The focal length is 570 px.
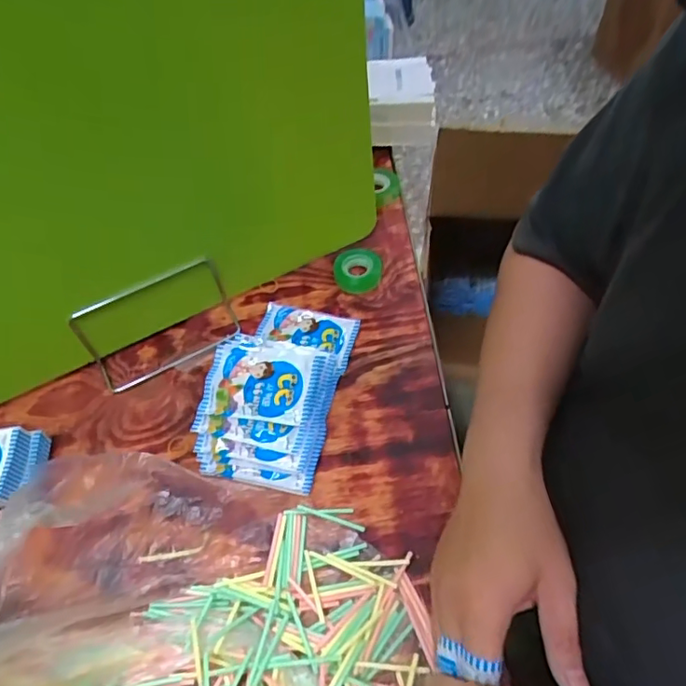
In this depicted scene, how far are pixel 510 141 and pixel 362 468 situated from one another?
0.423m

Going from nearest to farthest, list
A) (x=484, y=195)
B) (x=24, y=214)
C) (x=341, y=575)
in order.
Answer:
(x=24, y=214)
(x=341, y=575)
(x=484, y=195)

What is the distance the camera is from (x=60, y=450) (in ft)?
1.809

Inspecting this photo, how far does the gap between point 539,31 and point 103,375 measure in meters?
1.988

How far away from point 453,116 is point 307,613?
163.8 centimetres

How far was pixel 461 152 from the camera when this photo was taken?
0.666 meters

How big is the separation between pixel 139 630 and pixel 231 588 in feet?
0.242

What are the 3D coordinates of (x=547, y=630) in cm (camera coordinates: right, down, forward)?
(12.0, 16.9, 33.5)

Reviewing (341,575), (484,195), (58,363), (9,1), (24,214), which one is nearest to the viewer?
(9,1)

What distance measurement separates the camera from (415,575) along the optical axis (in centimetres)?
46.1

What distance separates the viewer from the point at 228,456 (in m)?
0.507

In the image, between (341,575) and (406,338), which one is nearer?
(341,575)

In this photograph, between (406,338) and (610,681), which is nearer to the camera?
(610,681)

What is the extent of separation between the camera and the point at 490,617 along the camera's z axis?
329 mm

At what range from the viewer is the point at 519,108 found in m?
1.815

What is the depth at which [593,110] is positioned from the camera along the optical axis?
1.723 metres

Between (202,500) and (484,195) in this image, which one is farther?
(484,195)

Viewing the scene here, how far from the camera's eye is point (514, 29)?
76.59 inches

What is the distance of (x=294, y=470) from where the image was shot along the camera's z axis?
497 millimetres

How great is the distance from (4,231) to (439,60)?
6.156ft

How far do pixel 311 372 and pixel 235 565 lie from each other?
17.7 centimetres

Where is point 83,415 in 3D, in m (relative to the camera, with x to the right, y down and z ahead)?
(-0.259, 0.072, 0.568)

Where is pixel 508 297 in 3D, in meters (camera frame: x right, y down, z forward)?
(0.136, -0.037, 0.470)
